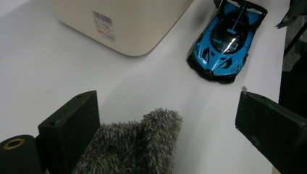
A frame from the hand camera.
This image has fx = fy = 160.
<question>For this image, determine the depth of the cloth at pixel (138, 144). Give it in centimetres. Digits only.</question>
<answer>12.7</answer>
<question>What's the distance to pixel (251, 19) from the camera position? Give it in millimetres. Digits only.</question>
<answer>230</answer>
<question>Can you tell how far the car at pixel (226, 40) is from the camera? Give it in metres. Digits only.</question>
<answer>0.210</answer>
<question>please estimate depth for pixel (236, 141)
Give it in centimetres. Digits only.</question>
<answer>17.1</answer>
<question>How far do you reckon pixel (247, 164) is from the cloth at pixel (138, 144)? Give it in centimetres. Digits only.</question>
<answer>11.9</answer>
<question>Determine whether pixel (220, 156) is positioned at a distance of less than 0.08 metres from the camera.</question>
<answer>no</answer>
